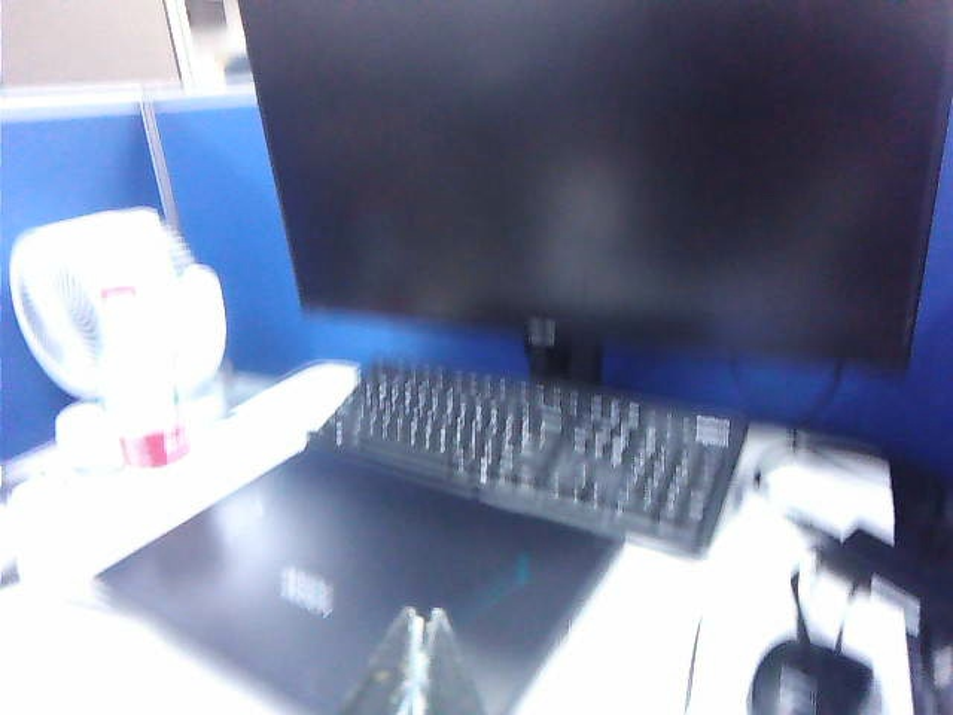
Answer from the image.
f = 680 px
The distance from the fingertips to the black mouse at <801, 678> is 0.376m.
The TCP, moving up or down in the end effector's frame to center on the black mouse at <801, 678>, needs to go 0.277m down.
